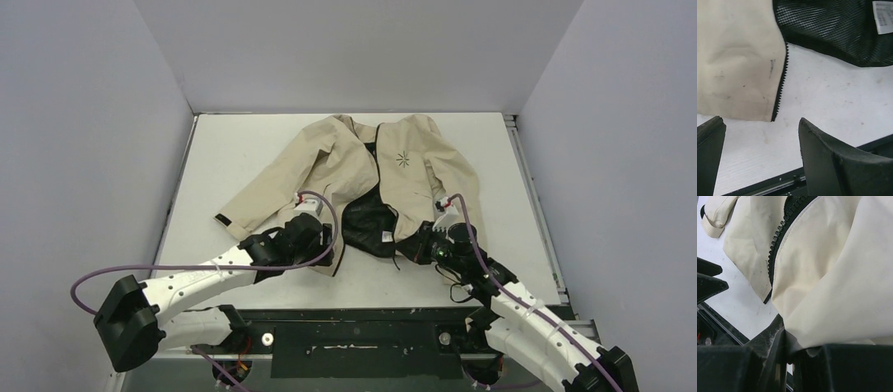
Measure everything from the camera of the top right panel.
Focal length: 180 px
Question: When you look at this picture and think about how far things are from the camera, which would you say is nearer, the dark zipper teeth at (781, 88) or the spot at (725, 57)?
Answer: The spot at (725, 57)

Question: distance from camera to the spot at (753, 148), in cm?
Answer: 23.6 cm

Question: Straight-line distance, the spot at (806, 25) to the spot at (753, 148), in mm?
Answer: 171 mm

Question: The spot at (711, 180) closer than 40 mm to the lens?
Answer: No

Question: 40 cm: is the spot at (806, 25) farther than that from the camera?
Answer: No

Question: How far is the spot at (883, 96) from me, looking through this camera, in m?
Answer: 0.307 m

